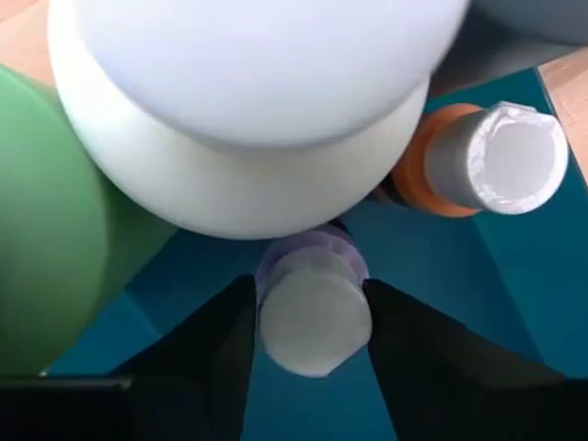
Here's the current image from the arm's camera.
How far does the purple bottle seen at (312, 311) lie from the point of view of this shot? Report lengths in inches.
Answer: 3.5 in.
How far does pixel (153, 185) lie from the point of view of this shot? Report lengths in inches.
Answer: 1.8 in.
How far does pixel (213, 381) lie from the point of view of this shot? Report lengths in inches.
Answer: 2.4 in.
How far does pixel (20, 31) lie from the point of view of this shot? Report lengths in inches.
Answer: 6.5 in.
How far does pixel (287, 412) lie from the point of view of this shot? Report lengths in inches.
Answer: 8.2 in.
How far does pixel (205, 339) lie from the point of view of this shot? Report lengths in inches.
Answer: 2.7 in.
